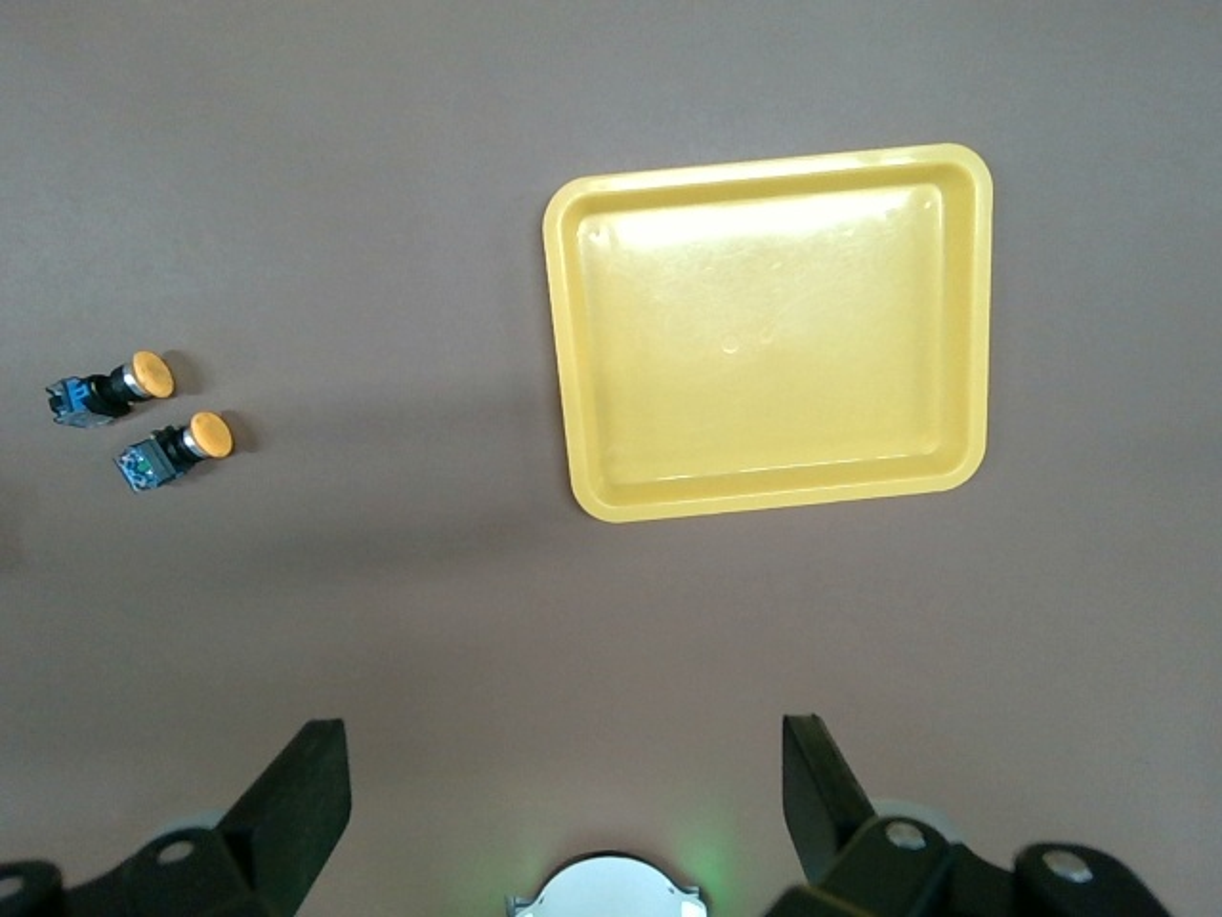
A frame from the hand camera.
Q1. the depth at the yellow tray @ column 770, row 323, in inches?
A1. 23.0

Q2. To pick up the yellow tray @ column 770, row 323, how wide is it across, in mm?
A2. 332

